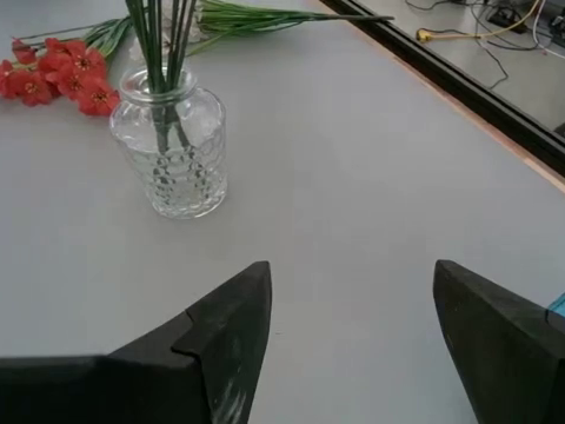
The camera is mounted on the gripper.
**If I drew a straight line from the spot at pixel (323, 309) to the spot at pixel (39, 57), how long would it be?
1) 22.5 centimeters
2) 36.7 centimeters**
2

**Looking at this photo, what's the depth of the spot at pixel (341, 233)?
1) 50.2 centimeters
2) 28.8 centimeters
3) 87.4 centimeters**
2

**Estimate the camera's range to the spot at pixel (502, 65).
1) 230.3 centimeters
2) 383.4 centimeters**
1

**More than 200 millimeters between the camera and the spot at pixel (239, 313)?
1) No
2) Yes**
1

